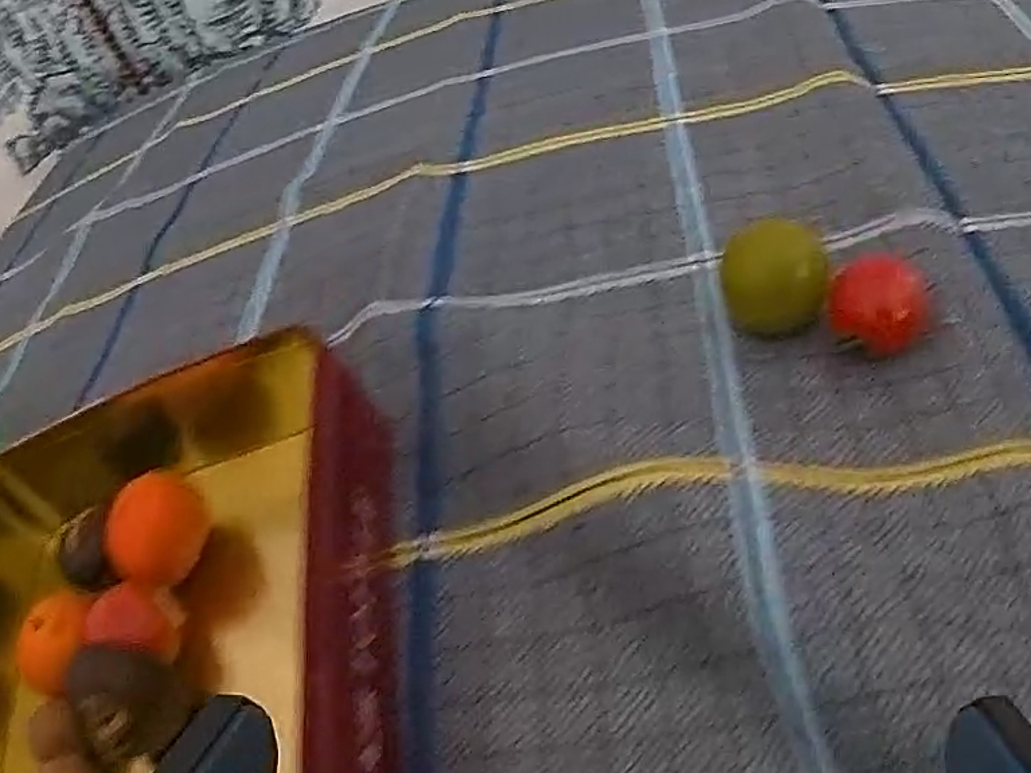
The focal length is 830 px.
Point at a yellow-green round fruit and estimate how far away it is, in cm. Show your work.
Location: (776, 273)
Endpoints: (774, 218), (774, 335)
Apparent span = 335 - 218 = 117 px
Actual span ≈ 3.8 cm
Depth = focal length · actual span / apparent span = 830 · 3.8 / 117 = 27.0 cm
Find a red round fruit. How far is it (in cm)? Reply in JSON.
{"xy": [881, 297], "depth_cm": 23.8}
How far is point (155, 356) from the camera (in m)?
0.361
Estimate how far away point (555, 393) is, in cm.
27.3
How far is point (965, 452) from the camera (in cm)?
22.3
